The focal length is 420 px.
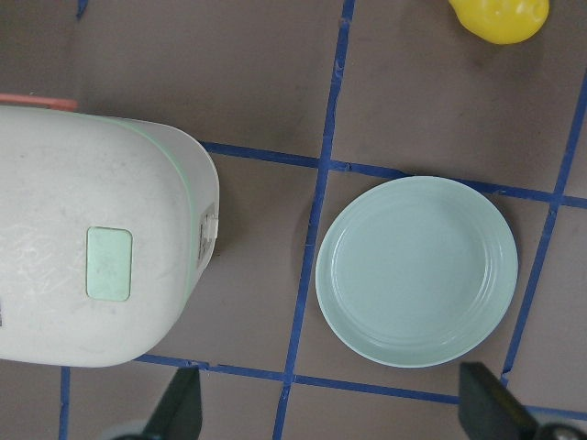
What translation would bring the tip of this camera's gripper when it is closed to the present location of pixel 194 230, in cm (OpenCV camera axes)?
(-8.0, -5.1, 12.4)

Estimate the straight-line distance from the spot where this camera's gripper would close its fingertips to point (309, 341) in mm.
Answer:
318

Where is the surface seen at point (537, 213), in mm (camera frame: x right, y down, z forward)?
(246, -4, 437)

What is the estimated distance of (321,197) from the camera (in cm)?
43.3

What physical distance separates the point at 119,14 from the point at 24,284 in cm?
27.1

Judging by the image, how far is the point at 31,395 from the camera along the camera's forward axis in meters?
0.48

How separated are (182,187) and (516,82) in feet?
1.10

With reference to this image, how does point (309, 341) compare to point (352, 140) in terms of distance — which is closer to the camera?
point (352, 140)

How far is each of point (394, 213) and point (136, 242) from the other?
0.26 meters

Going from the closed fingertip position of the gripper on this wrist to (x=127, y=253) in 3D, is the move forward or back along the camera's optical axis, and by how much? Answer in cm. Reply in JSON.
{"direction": "forward", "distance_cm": 9.1}

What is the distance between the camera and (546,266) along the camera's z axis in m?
0.45

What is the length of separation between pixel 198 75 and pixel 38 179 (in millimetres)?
209

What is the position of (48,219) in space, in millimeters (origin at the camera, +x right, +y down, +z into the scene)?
(-145, 1, 244)

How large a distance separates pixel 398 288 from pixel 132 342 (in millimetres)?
276

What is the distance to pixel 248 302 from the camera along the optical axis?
458 mm

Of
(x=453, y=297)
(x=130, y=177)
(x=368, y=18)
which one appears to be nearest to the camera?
(x=130, y=177)

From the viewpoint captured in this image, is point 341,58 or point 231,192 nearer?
point 341,58

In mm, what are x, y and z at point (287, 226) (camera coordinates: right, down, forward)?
(-12, 10, 440)

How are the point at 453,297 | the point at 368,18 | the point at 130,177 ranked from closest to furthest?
the point at 130,177 < the point at 368,18 < the point at 453,297

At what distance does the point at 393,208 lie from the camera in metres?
0.43

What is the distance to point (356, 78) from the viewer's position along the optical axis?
40.8cm

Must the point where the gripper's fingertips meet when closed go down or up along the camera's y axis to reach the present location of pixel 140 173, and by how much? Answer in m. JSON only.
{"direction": "up", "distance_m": 0.085}

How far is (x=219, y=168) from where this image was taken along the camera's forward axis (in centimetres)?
42.7

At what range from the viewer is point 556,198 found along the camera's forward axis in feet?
1.42

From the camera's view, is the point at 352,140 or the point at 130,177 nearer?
the point at 130,177

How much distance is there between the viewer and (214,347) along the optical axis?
46.9cm

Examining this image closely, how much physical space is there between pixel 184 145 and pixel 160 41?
0.13 meters
